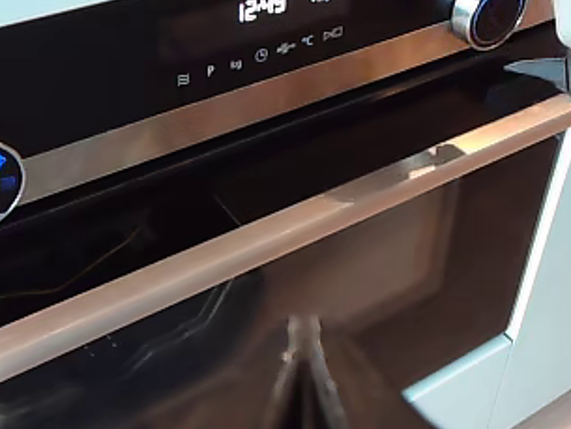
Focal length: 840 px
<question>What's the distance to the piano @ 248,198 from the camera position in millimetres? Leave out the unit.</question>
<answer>Can't see any piano</answer>
